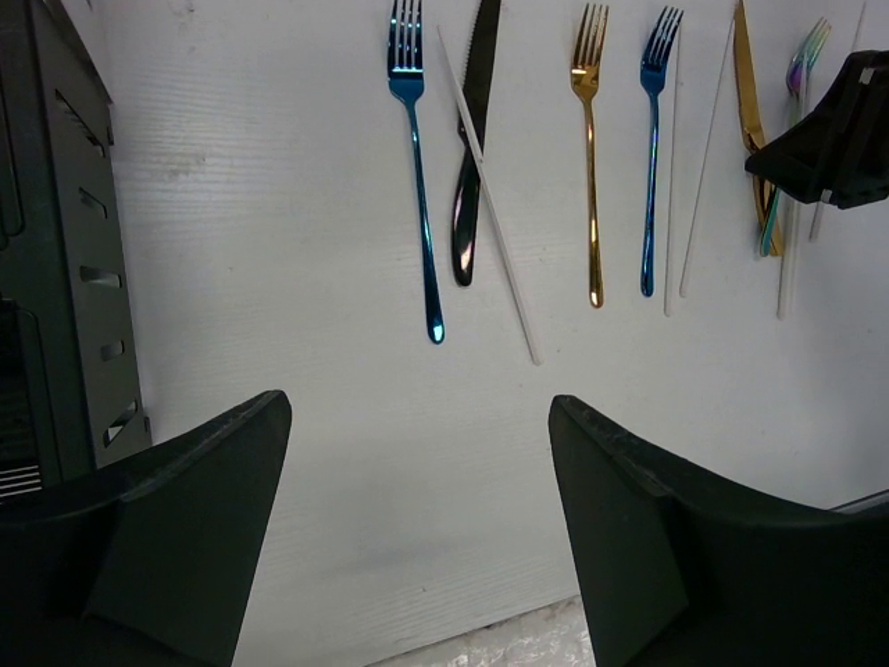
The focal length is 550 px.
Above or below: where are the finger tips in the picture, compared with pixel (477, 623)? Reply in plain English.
The finger tips appear above pixel (477, 623) in the picture.

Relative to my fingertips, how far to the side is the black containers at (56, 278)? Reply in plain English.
The lateral move that lines the hand up with the black containers at (56, 278) is 11.8 cm to the left.

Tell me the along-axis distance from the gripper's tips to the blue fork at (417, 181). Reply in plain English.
The remaining forward travel before the fingers are even with the blue fork at (417, 181) is 22.0 cm.

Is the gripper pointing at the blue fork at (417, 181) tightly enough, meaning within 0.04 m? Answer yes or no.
No

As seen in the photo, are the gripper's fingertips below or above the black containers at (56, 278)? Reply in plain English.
In the photo, the gripper's fingertips are below the black containers at (56, 278).

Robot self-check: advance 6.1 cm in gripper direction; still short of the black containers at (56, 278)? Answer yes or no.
No

